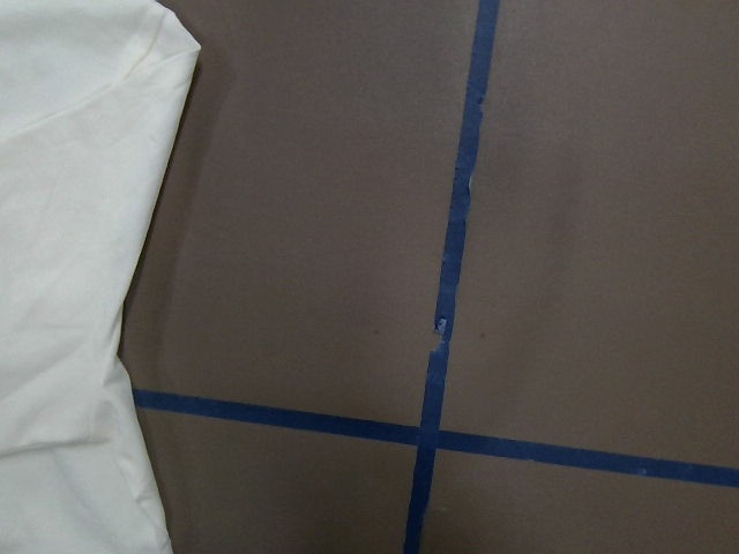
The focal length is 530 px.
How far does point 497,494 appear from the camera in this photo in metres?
0.280

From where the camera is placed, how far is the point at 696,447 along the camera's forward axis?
0.901 ft

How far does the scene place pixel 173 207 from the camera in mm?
280

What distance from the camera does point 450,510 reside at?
0.281 m

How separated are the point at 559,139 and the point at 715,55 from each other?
0.087 m

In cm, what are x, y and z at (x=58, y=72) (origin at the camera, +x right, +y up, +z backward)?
(-16.4, 10.7, -27.9)

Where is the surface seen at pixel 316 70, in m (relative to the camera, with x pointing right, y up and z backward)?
(-0.028, 0.105, -0.274)

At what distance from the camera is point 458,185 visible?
0.273 meters

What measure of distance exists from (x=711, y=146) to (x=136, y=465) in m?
0.340

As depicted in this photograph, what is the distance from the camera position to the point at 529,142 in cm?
27.1

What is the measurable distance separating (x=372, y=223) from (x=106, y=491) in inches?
7.97

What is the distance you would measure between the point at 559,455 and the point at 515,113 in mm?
178

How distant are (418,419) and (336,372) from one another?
0.163ft

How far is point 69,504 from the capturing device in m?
0.288

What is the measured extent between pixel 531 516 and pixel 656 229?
0.532 ft

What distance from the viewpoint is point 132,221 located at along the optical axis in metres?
0.280

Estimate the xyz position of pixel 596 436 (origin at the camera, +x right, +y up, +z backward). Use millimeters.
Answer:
(117, -84, -277)

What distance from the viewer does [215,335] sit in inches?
11.10
